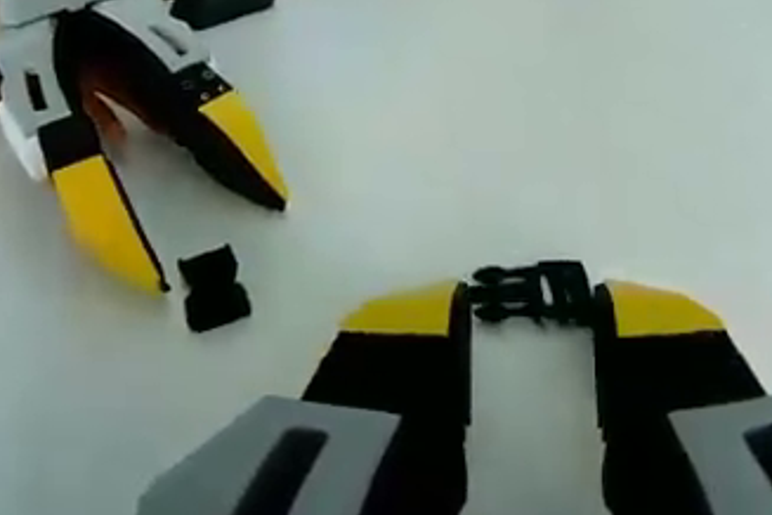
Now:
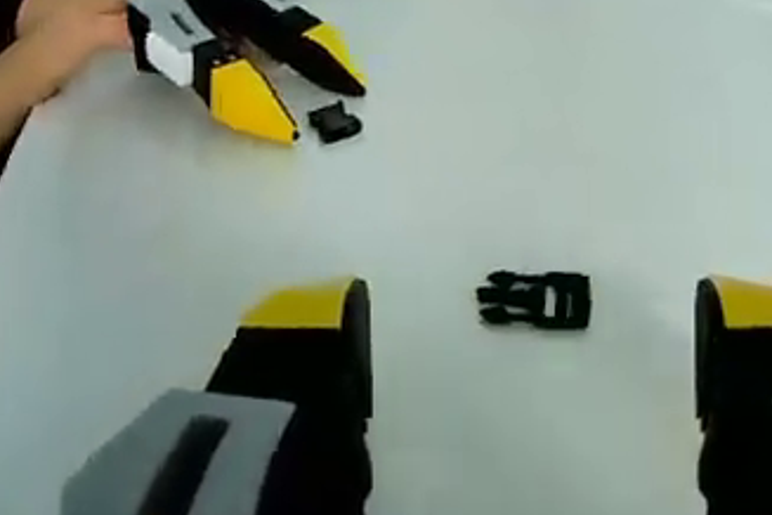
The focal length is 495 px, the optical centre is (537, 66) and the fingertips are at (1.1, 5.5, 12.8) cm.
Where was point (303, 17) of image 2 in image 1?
[208, 75]
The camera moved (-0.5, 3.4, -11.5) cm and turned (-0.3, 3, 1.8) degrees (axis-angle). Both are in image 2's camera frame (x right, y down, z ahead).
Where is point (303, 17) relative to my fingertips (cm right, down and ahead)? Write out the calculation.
Same point in image 1: (208, 75)
Lens distortion: too large to triangulate
Depth by eye ≈ 25.8 cm
Right of the camera ≈ -13.3 cm
Down from the camera ≈ -2.8 cm
From the fingertips = (right, down, depth) − fingertips = (-13.3, -2.8, 25.8) − (1.1, 5.5, 12.8) = (-14.4, -8.3, 13.0) cm
Between the fingers? no
